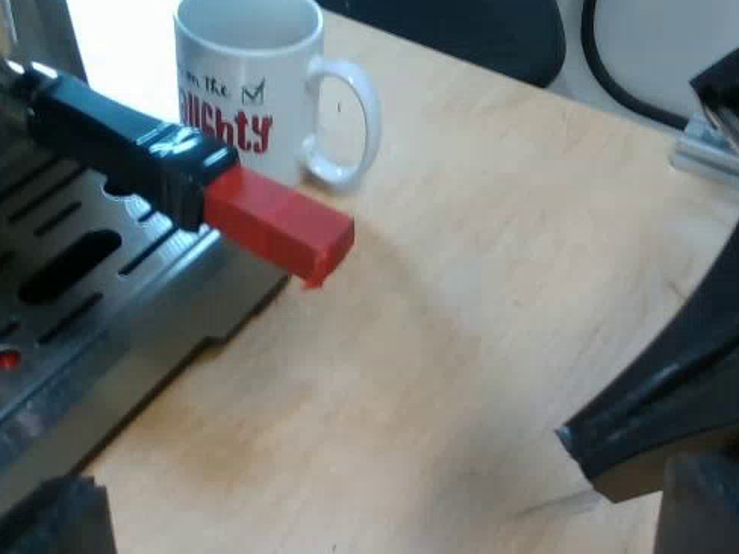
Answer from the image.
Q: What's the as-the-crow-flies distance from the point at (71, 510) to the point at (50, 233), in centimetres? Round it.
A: 33
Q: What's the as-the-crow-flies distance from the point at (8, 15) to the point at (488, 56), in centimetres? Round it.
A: 79
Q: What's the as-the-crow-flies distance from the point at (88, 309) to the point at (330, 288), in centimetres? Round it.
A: 15
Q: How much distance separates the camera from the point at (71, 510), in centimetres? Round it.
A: 10
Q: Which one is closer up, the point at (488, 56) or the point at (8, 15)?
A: point at (8, 15)
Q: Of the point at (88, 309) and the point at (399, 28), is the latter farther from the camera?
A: yes
